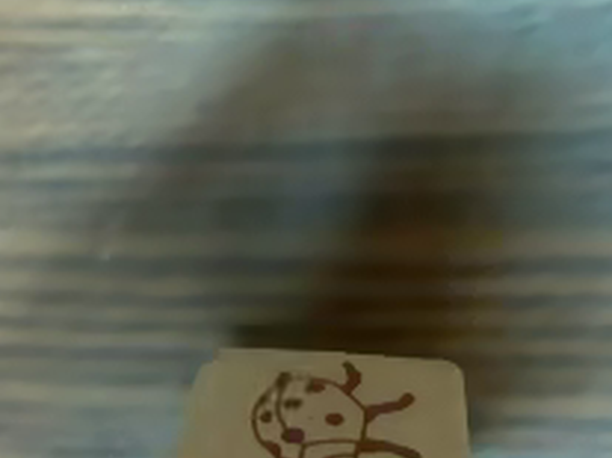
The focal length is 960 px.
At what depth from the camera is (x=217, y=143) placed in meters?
0.121

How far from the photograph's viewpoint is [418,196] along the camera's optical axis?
119 millimetres

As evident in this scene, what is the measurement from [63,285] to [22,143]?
0.019 meters

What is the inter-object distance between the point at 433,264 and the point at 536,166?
0.017m

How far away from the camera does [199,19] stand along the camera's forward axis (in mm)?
119

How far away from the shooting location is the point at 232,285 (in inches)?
4.86

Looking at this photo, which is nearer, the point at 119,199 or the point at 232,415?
the point at 232,415

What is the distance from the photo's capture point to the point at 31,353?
12.8 cm

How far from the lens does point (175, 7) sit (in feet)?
0.389

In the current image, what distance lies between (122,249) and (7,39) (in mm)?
31

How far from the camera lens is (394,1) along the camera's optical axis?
116 mm

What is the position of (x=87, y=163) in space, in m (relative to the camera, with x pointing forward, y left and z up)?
(0.123, 0.028, 0.008)

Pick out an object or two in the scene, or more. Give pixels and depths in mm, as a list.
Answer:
- block [320,426]: 98 mm

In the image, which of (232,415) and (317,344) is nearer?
(232,415)

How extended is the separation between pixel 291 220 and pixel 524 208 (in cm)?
2.9

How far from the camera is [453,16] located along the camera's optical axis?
0.115m

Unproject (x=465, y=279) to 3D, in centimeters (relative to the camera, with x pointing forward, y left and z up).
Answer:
(12.0, -2.0, -0.6)
